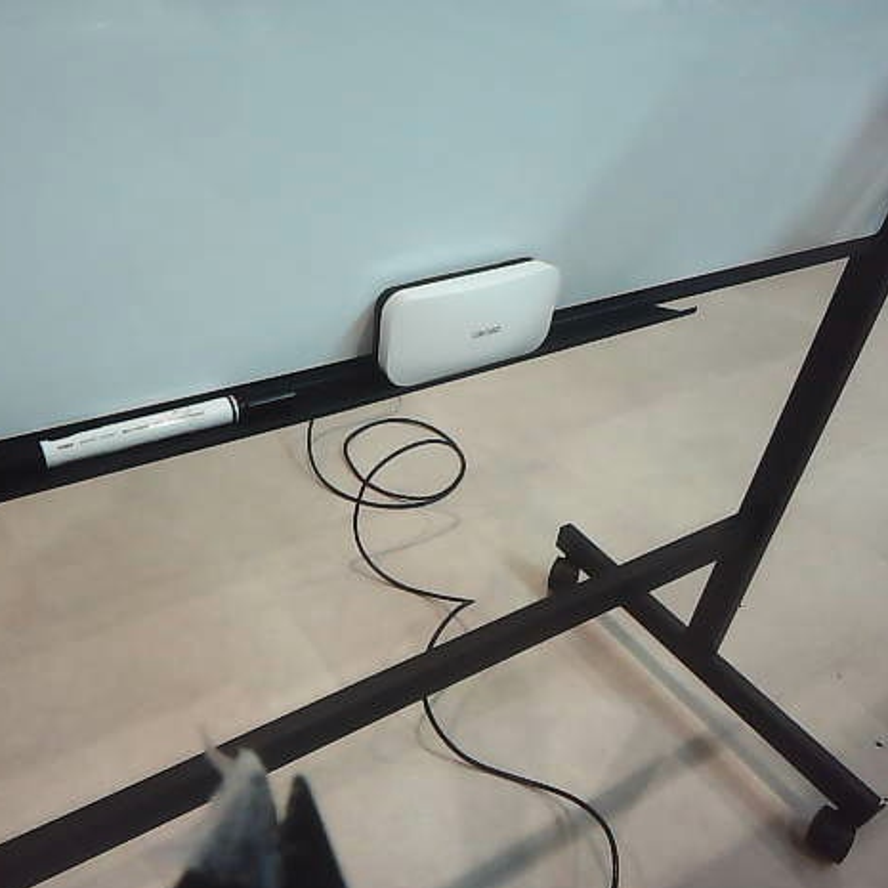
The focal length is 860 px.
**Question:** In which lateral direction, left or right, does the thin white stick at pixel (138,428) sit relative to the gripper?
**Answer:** Left.

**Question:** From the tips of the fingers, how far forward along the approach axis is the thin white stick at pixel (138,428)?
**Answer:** Approx. 35.4cm.

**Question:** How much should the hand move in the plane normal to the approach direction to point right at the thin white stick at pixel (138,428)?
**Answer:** 11.3cm to the left, then 13.3cm down.

